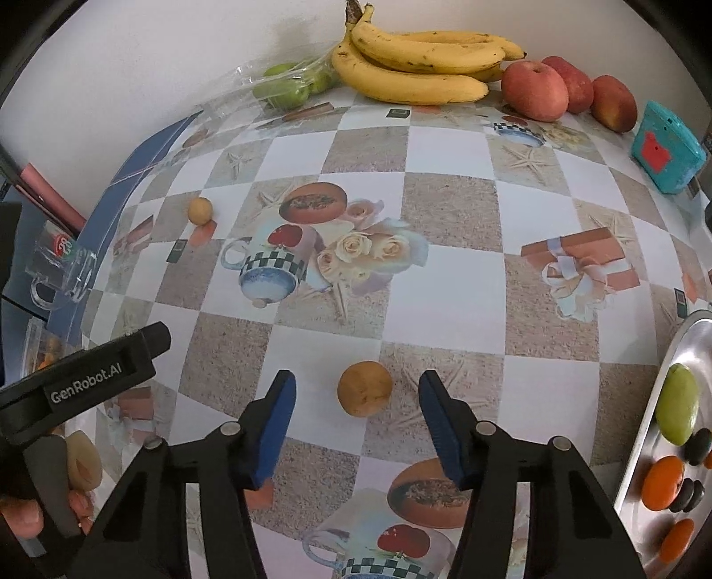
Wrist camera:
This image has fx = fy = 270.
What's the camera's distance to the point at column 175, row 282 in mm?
191 mm
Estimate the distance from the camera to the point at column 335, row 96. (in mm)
249 mm
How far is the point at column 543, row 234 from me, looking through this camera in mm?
140 mm
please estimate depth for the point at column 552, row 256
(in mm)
134 mm
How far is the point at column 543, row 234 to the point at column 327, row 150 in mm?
178 mm
